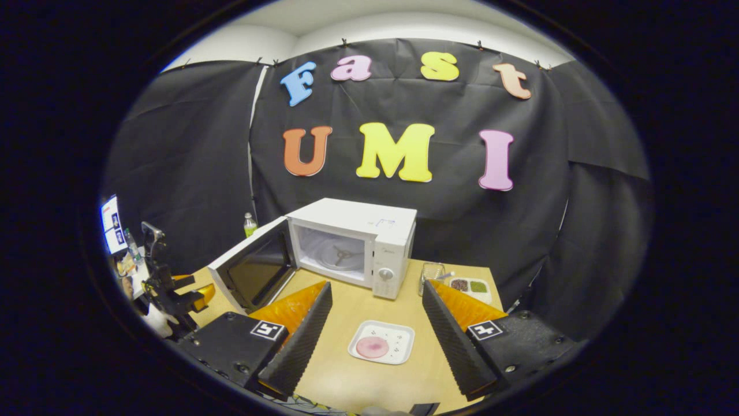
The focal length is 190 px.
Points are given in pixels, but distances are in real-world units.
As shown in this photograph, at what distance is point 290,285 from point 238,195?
603mm

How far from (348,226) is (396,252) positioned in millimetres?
173

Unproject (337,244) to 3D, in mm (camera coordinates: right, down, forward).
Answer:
(-142, 152, 776)

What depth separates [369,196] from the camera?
2.920ft

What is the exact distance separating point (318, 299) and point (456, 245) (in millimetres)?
839

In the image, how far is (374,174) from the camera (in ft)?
2.78

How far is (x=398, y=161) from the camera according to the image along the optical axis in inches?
31.57

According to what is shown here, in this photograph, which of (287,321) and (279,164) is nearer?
(287,321)

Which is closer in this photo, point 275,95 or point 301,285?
point 301,285

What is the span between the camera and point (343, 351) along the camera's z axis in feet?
1.09

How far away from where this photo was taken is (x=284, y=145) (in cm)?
87.4

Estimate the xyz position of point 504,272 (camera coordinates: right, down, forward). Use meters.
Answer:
(0.719, 0.363, 0.753)

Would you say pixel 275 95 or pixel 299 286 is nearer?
pixel 299 286

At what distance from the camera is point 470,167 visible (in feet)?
2.29

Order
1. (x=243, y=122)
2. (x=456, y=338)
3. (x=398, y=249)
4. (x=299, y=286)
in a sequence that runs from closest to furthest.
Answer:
1. (x=456, y=338)
2. (x=398, y=249)
3. (x=299, y=286)
4. (x=243, y=122)

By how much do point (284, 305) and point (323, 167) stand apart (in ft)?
2.77

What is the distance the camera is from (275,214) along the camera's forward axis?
104.0 cm

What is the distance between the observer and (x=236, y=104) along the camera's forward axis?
665 millimetres

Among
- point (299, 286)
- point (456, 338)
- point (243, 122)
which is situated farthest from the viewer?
point (243, 122)

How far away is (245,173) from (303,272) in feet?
2.20

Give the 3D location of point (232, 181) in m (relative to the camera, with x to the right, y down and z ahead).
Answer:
(-0.717, -0.188, 0.755)

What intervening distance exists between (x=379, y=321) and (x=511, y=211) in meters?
0.76

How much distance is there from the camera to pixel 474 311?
85mm
